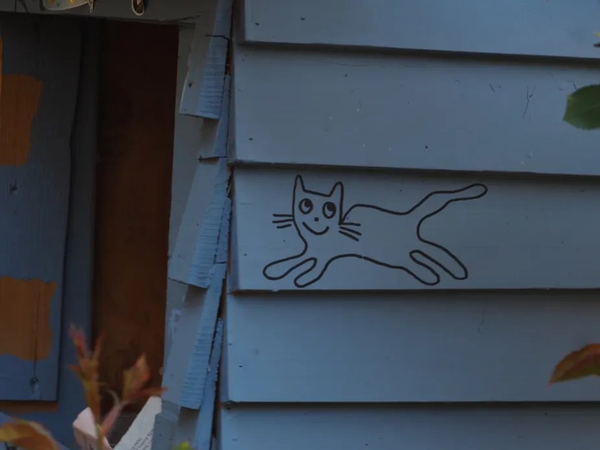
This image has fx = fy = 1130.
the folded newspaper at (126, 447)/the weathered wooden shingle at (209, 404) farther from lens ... folded newspaper
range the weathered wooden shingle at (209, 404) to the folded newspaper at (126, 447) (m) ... 0.29
